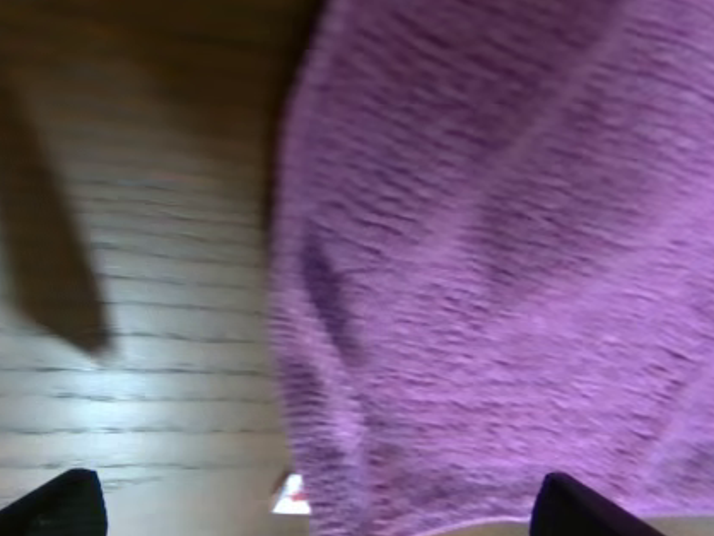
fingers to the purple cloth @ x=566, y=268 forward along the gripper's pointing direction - 5 centimetres
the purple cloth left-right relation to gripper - right
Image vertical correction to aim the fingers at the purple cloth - up
